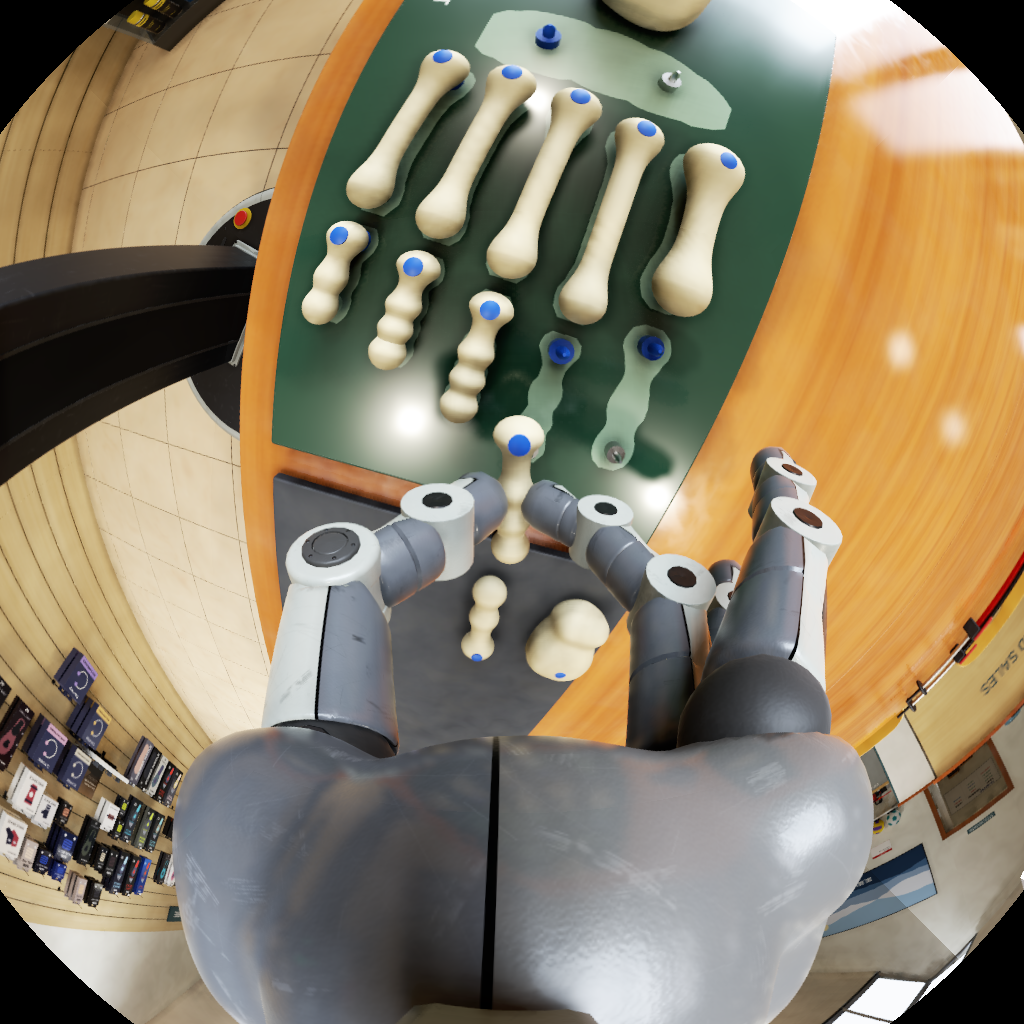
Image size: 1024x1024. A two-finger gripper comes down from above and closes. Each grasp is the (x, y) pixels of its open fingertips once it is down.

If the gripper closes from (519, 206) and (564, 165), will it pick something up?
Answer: No

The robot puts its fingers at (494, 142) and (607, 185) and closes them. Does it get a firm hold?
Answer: No

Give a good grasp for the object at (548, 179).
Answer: [[503, 175], [578, 199]]

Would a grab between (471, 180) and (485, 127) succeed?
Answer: No

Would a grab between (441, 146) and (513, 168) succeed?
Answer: Yes

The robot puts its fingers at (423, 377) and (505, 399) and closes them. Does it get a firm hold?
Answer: Yes

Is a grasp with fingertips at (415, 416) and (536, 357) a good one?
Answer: Yes

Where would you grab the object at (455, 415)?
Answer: [[437, 343], [515, 366]]

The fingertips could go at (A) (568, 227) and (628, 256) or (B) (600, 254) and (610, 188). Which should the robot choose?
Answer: A

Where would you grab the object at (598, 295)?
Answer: [[569, 208], [640, 235]]

